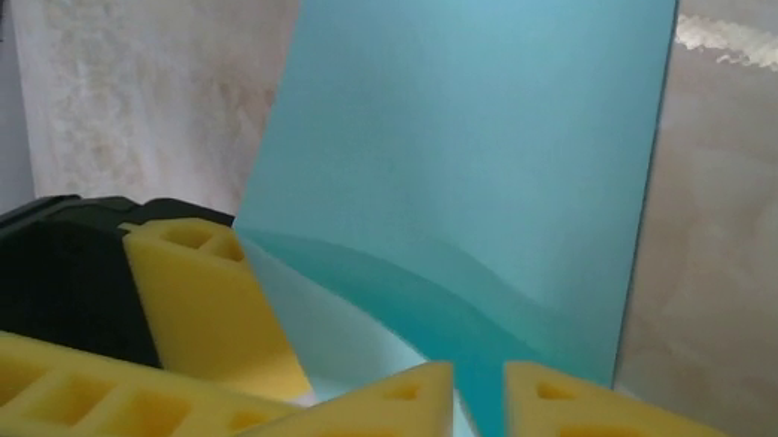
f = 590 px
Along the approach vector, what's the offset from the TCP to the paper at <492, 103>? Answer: 3.6 cm.
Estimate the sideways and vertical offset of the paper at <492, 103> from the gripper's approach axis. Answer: Right 0.2 cm, up 3.5 cm.
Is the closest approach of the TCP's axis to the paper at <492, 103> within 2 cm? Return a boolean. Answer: False
